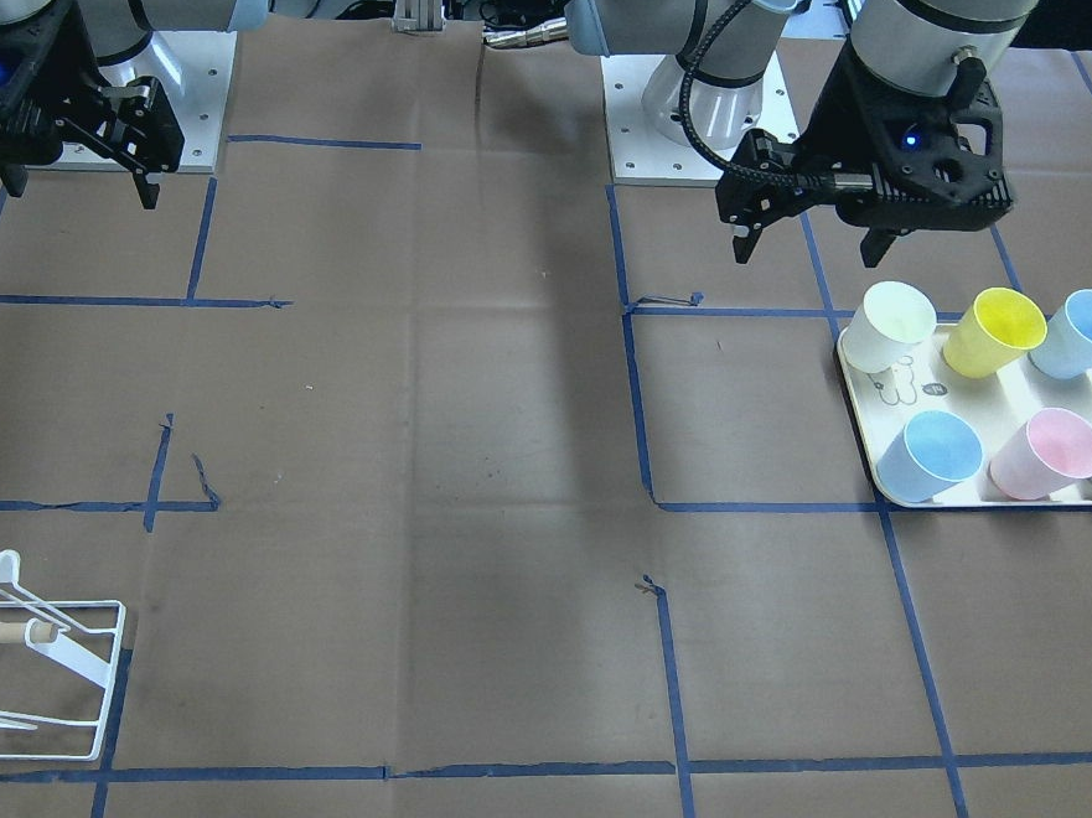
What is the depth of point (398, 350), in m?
0.943
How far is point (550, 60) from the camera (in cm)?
114.7
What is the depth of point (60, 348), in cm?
92.2
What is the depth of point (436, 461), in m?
0.877
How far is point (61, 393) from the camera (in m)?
0.900
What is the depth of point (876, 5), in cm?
44.3
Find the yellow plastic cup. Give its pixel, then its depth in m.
(998, 325), 0.933 m
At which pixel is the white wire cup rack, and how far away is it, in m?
(0, 702), 0.747 m
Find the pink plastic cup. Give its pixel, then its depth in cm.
(1056, 449), 87.4 cm
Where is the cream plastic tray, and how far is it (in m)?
(993, 402), 0.942 m
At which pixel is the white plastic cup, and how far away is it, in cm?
(890, 319), 94.3 cm
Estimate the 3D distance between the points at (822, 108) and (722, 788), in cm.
56.2
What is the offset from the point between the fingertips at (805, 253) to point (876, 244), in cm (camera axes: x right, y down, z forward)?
4.4, -0.4, -1.5
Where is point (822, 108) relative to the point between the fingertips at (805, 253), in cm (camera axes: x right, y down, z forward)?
-3.1, -6.9, -10.9
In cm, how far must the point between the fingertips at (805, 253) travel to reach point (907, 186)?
18.0
